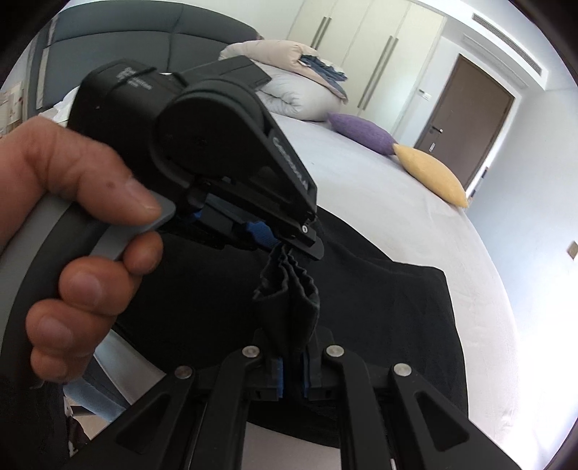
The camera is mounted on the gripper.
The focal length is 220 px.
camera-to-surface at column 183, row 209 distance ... 93 millimeters
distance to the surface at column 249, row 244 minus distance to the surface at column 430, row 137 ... -2583 millimeters
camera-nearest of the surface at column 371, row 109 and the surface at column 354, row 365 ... the surface at column 354, row 365
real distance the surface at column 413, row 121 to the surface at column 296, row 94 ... 2776 millimeters
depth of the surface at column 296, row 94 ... 1037 millimeters
